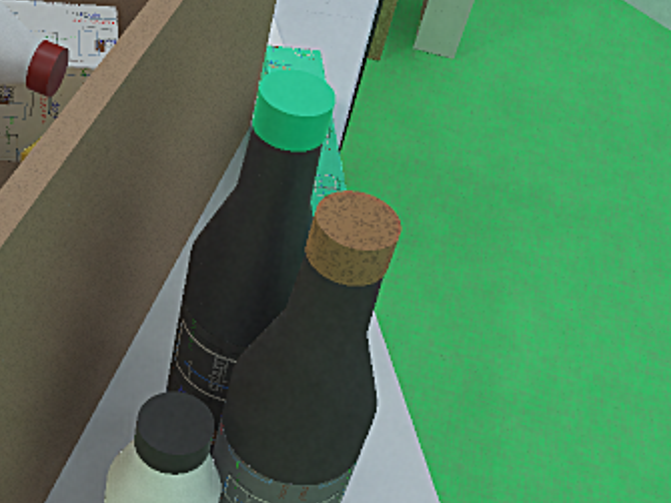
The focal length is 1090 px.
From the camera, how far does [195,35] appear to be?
0.516 m

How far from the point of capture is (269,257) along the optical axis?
45.1cm

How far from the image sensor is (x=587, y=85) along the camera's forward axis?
8.688ft

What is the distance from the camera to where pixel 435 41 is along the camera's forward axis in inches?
101.39

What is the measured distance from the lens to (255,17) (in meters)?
0.658

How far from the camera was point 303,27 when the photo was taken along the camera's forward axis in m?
0.895

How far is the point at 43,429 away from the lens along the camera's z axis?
47.5 centimetres
